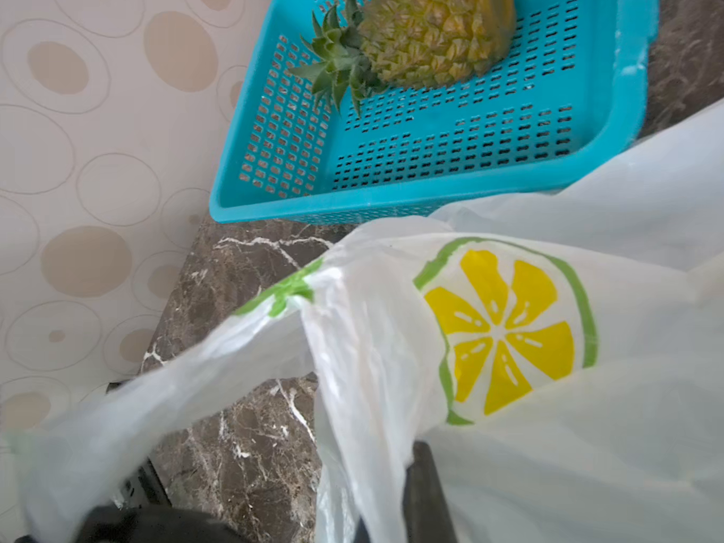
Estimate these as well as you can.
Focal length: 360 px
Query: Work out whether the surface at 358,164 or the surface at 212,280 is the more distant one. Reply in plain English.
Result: Ranking the surface at 358,164 and the surface at 212,280 by depth, the farther comes out as the surface at 212,280.
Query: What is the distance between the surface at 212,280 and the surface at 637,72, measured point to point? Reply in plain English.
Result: The distance separating the surface at 212,280 and the surface at 637,72 is roughly 20.8 in.
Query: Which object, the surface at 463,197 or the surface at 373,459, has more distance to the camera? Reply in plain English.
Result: Of the surface at 463,197 and the surface at 373,459, the one farther from the camera is the surface at 463,197.
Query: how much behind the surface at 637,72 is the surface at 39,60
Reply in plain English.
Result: With the surface at 637,72 set to zero depth, the surface at 39,60 sits at 14.3 in.
